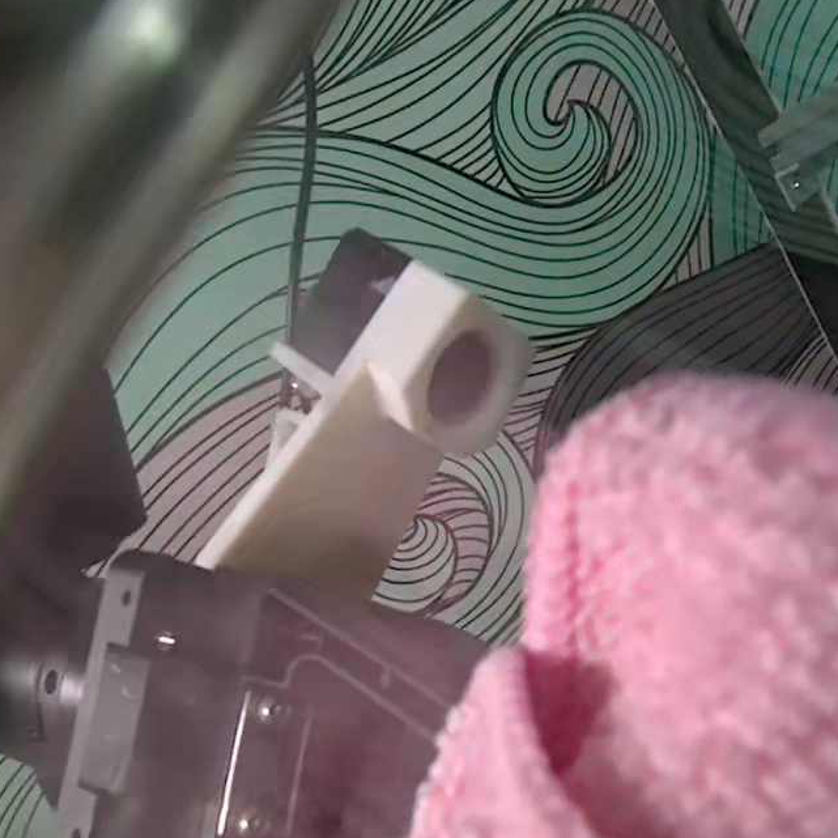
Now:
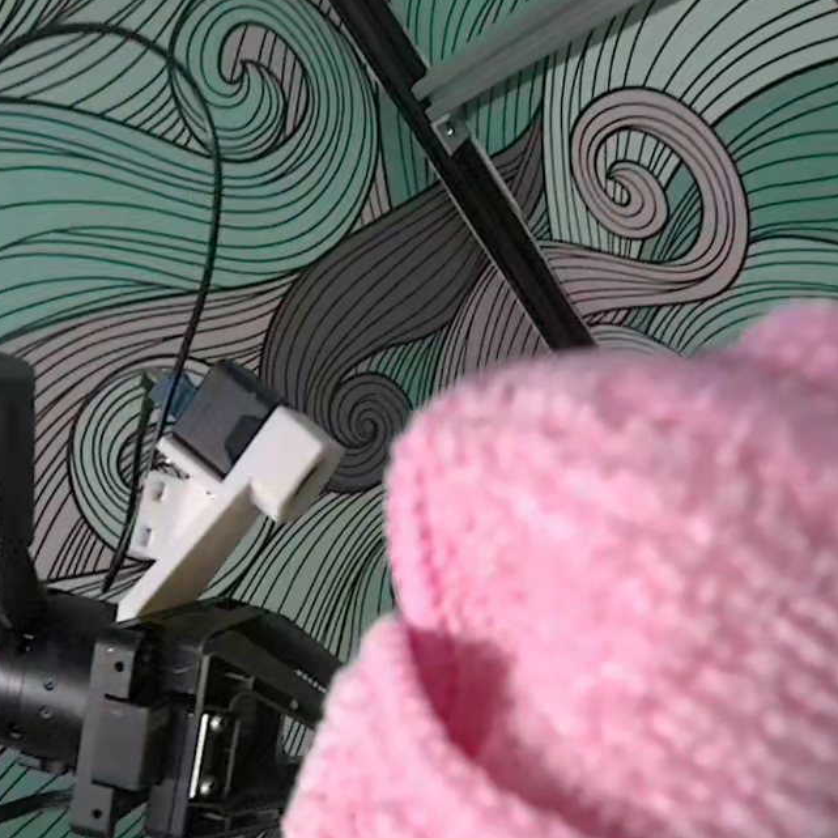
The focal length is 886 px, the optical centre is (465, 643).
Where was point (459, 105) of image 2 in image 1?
[812, 153]
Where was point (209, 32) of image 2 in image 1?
[540, 70]
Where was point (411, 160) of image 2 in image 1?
[744, 212]
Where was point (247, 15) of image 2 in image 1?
[582, 53]
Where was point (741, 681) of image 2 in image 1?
moved
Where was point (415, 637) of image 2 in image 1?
moved
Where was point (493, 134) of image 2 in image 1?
out of view
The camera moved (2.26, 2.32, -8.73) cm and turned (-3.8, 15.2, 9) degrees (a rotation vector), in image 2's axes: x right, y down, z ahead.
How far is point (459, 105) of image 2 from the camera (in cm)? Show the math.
In image 1: (812, 153)
Lens distortion: small, but non-square pixels can throw off triangulation
Depth by eye ~ 77.5 cm
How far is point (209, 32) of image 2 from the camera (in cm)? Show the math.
In image 1: (540, 70)
Lens distortion: small, but non-square pixels can throw off triangulation
Depth by eye ~ 71.0 cm
